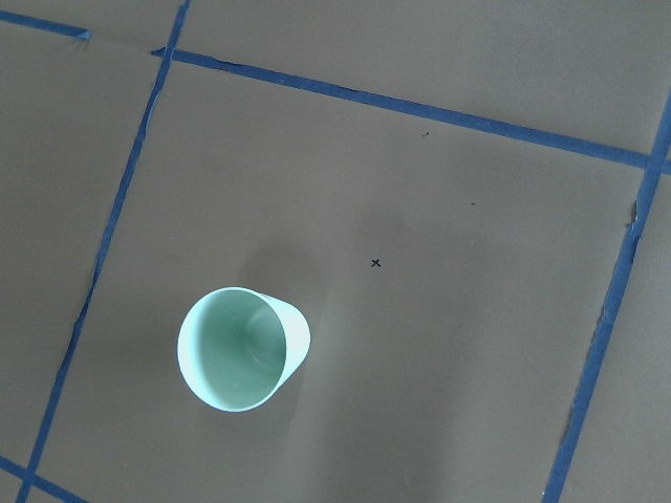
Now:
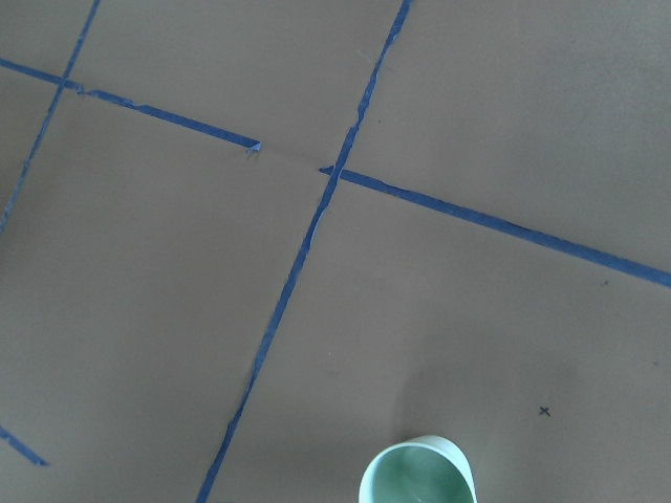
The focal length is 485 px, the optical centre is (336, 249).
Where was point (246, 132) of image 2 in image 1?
[72, 21]
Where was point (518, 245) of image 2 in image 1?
[346, 107]
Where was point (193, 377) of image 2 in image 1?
[34, 283]
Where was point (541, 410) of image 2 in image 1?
[373, 262]
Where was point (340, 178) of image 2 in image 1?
[172, 59]
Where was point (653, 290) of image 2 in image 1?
[468, 136]
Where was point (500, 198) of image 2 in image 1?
[328, 63]
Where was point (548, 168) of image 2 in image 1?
[372, 28]
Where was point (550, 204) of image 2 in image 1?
[375, 64]
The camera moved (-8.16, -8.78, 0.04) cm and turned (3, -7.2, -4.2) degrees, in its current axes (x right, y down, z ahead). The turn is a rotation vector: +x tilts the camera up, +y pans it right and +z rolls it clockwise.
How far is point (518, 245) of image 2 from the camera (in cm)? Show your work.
In image 1: (346, 107)
Lens distortion: small
Without the rotation = (346, 107) rotated by (-3, 7.2, 4.2) degrees = (416, 136)
Shift in y = 136 − 245 = -109 px
Pixels from centre = 136 − 249 = -113 px
Depth = (focal length × move down − pixels from centre × move ahead) ÷ shift = (485 × (-8.78) − (-113) × 0.04) ÷ (-109) = (-4258.3 − (-4.52)) ÷ (-109) = -4253.78 ÷ (-109) = 39.0 cm
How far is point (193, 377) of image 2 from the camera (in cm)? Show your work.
In image 1: (34, 283)
Lens distortion: small
Without the rotation = (34, 283) rotated by (-3, 7.2, 4.2) degrees = (109, 287)
Shift in y = 287 − 377 = -90 px
Pixels from centre = 287 − 249 = 38 px
Depth = (focal length × move down − pixels from centre × move ahead) ÷ shift = (485 × (-8.78) − 38 × 0.04) ÷ (-90) = (-4258.3 − 1.52) ÷ (-90) = -4259.82 ÷ (-90) = 47.3 cm
